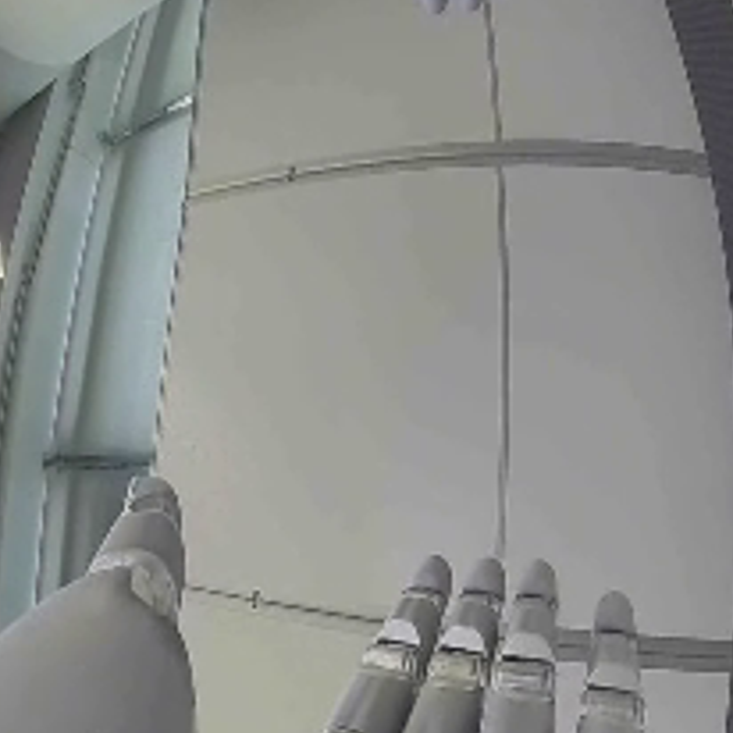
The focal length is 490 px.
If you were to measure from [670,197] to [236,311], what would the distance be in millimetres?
1029

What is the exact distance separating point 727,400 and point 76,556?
6.347 feet

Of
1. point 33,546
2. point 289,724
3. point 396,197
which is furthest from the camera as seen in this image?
point 33,546

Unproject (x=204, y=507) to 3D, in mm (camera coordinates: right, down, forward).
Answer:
(-369, 252, 1044)

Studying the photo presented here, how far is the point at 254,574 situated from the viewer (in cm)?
97.1

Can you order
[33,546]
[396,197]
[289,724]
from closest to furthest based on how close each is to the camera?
[289,724] < [396,197] < [33,546]

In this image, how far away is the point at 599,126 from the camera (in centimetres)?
105.2

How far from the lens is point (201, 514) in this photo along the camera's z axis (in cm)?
103.9

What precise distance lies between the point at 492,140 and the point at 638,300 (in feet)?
1.414

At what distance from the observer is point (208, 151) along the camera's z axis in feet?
4.388

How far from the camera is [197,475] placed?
1.070 m

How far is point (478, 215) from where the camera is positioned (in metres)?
1.084

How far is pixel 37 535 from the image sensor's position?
1.502 metres

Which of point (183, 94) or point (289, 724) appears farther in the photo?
point (183, 94)

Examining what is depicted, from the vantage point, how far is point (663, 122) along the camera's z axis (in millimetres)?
1014

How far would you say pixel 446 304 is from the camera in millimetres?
1043

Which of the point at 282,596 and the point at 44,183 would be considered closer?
the point at 282,596

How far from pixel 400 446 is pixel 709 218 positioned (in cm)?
80.2

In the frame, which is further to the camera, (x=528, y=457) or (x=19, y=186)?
(x=19, y=186)

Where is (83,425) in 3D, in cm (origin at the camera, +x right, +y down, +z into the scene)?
(-107.0, 14.6, 163.9)

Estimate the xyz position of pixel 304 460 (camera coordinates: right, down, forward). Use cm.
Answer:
(-13.2, 16.0, 102.0)

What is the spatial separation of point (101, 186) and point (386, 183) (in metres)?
1.415

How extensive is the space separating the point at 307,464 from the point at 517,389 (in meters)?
0.450
